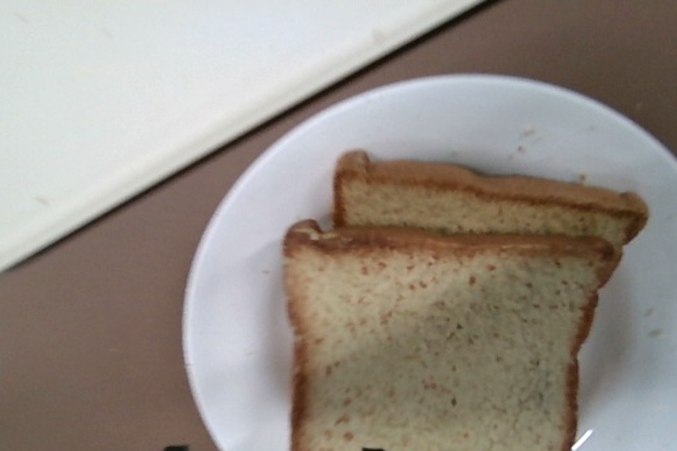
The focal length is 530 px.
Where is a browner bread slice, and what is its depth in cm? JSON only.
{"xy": [486, 203], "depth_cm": 19.2}
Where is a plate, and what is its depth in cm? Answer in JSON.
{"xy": [240, 299], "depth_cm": 23.0}
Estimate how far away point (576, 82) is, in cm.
21.1
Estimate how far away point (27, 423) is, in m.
0.292
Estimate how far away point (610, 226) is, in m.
0.188
